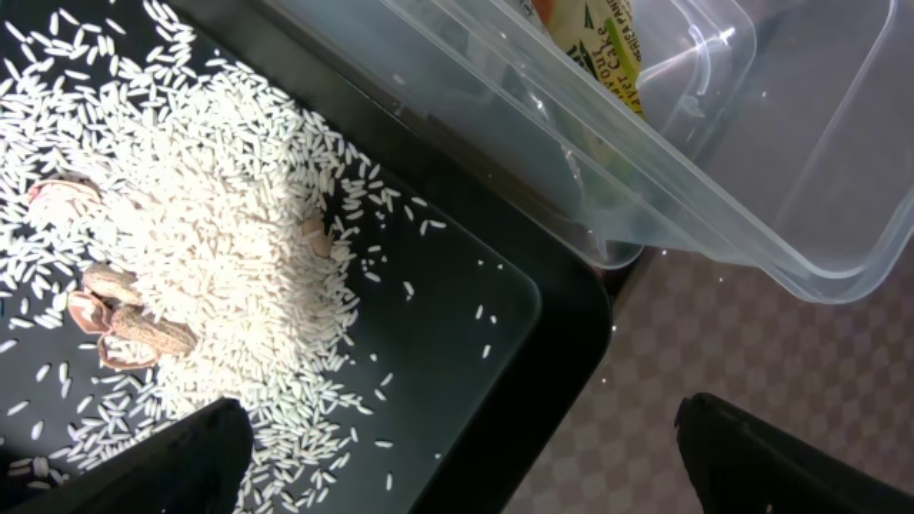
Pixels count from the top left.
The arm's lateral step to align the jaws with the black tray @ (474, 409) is 0.7 cm right.
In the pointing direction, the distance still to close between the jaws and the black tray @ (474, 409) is 8.3 cm.
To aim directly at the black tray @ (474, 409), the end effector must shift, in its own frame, down.
